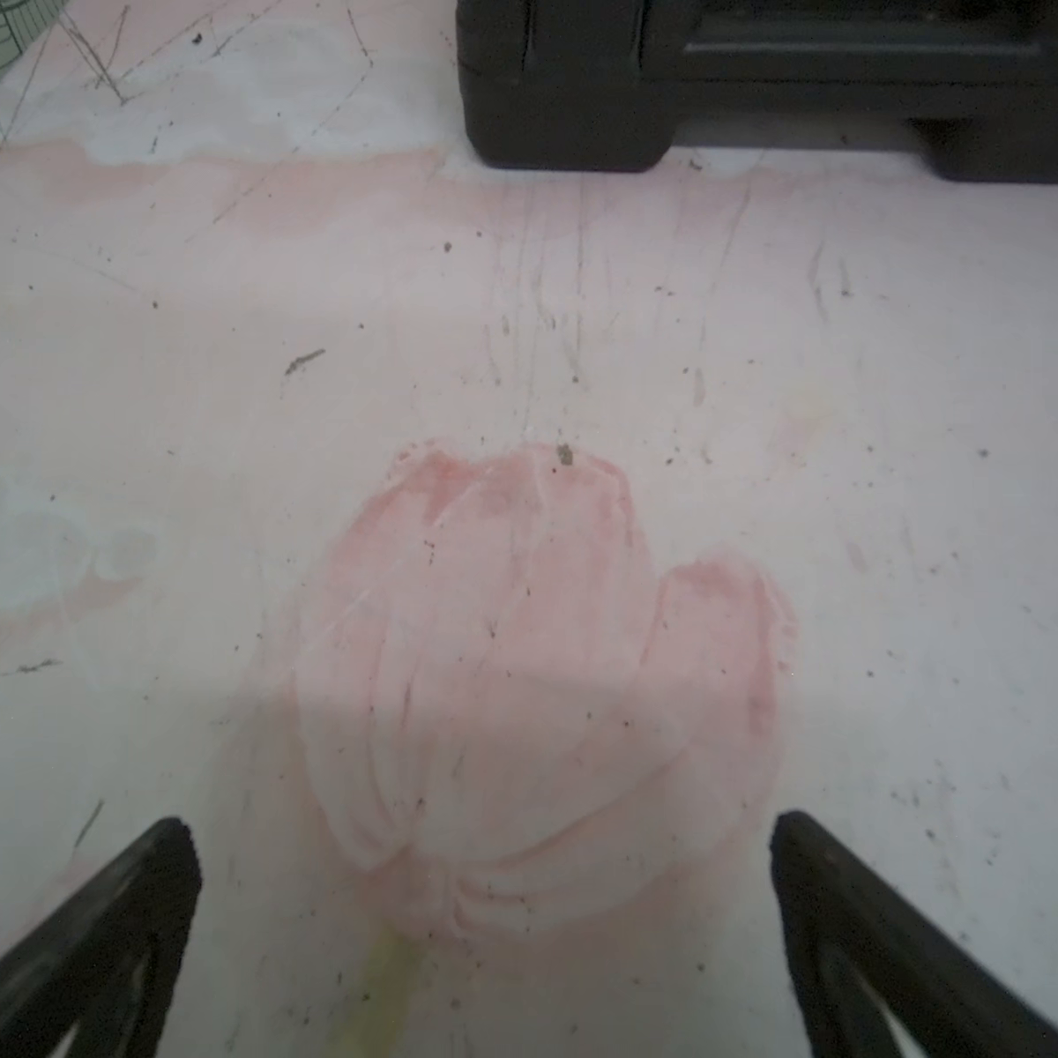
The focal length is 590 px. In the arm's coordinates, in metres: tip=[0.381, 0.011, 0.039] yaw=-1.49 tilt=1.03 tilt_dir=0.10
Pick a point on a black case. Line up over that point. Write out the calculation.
Black case: at (1044, 90)
Spot straight below the gripper: (489, 862)
Error right in the image ≈ 0.166 m
Error up in the image ≈ 0.183 m
Image right, in the arm's axes = (cos(yaw), sin(yaw)) = (cos(-1.49), sin(-1.49)) = (0.081, -0.997)
Image up, in the arm's axes = (-sin(yaw), cos(yaw)) = (0.997, 0.081)
Move = error right · image right + error up · image up = 0.166 · (0.081, -0.997) + 0.183 · (0.997, 0.081) = (0.196, -0.151) m
Target = tip + move = (0.381, 0.011) + (0.196, -0.151) = (0.577, -0.140) m
Length of the move = √(0.196² + (-0.151)²) = 0.247 m
Lined up to begin with (within 0.02 m)? 0.247 ≥ 0.02, so no
